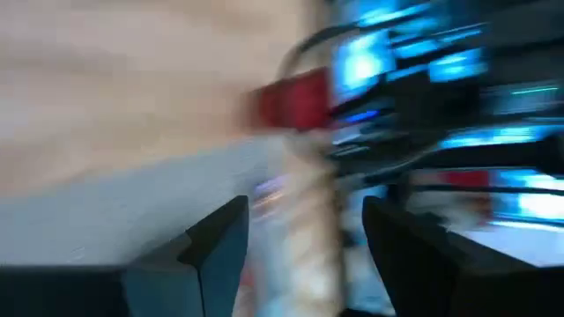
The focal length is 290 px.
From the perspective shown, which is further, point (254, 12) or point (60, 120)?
point (254, 12)

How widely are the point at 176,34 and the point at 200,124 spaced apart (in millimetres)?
111

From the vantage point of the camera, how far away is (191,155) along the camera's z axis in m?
0.350

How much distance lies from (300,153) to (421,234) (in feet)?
1.816

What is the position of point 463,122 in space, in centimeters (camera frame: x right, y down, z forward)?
(17.4, -3.8, 27.5)

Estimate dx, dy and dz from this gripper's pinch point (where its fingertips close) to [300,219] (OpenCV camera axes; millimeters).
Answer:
(25, 102, 493)

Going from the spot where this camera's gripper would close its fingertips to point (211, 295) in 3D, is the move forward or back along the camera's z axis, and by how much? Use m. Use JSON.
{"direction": "back", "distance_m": 0.043}

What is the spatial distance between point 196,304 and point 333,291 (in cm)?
70.9

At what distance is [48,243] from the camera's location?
21.5 centimetres

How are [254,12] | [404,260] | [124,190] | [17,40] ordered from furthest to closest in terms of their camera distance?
[254,12]
[124,190]
[17,40]
[404,260]

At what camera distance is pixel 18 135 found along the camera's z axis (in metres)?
0.205

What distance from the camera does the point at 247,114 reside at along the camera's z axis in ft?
1.508

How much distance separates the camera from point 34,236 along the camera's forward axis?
20.8cm

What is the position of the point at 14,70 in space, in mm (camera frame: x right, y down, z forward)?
(-196, -67, 206)

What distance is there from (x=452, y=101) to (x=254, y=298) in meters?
0.380

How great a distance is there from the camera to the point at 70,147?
0.234 m

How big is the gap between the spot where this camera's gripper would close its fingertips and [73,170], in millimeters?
223

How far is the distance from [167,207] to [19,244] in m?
0.128

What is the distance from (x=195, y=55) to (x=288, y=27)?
28.0 centimetres

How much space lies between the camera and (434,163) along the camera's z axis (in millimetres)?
521

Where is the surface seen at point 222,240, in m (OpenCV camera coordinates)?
(-0.016, 0.020, 0.072)

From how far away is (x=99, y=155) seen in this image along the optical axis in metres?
0.253

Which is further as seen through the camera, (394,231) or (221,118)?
(221,118)

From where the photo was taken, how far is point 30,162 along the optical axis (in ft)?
0.687

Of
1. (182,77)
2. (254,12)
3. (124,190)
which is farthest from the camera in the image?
(254,12)

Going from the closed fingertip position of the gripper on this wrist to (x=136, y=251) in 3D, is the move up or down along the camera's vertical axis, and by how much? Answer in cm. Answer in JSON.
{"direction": "down", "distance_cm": 6.8}

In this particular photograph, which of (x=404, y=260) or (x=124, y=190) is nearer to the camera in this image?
(x=404, y=260)
